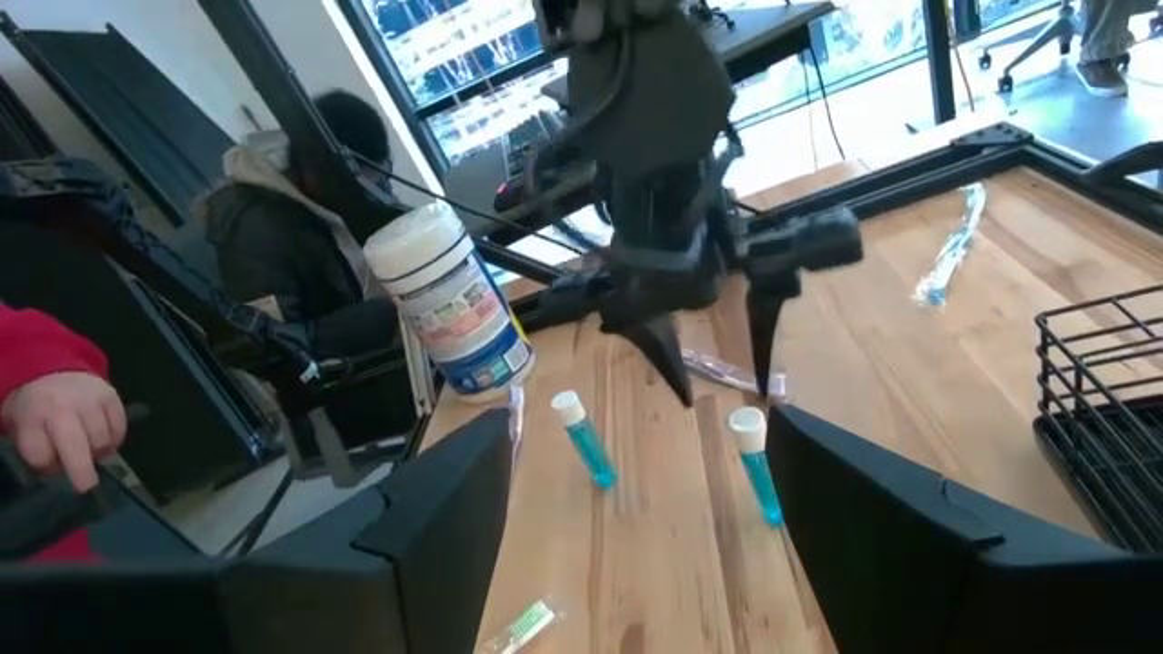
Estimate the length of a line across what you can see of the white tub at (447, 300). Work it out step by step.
Real span ≈ 10.1 cm
Edge pixels: (409, 327), (489, 277)
Span in the image = sqrt((489 - 409)^2 + (327 - 277)^2) = 94 px
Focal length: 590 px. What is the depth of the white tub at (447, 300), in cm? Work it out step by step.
Distance from the camera = focal length * real span / span in the image = 590 * 10.1 / 94 = 63.4 cm
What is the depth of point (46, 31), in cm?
219.3
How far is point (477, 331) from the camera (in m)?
0.638
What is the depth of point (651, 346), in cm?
36.0
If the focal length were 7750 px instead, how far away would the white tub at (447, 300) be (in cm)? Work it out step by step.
Distance from the camera = focal length * real span / span in the image = 7750 * 10.1 / 94 = 832.7 cm
